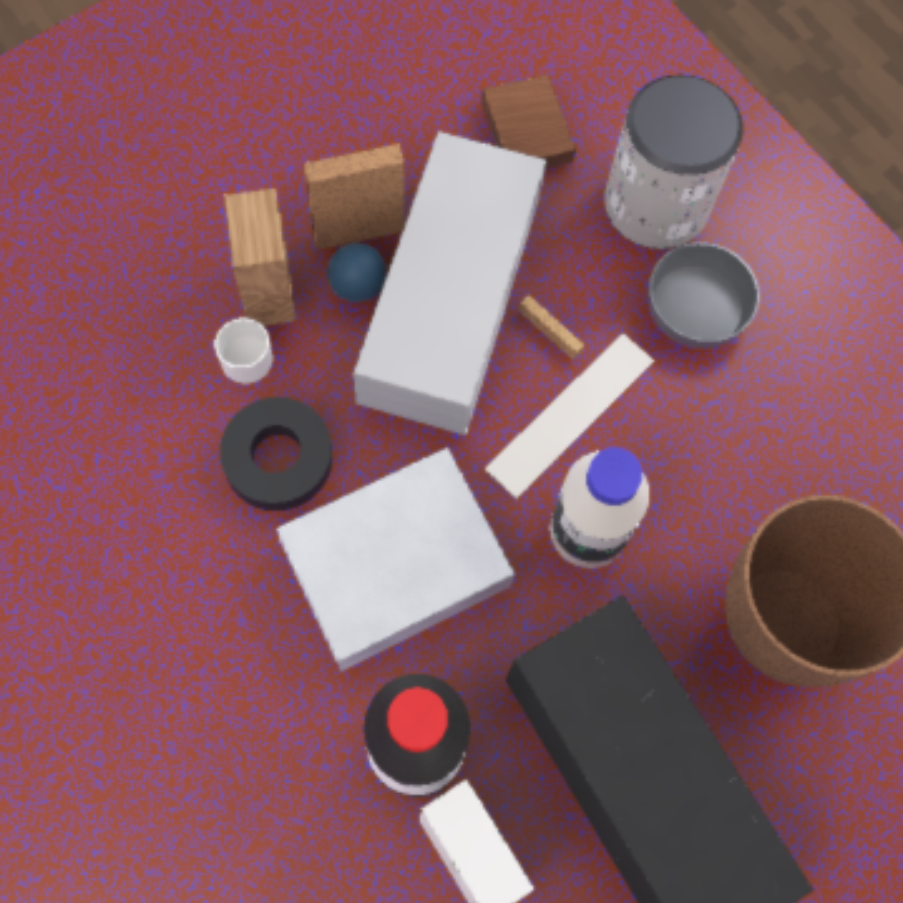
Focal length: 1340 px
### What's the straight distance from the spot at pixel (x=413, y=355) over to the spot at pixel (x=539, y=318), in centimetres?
10.4

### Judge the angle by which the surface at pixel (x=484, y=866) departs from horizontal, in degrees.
0

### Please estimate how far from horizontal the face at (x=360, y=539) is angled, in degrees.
0

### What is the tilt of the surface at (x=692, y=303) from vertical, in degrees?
90

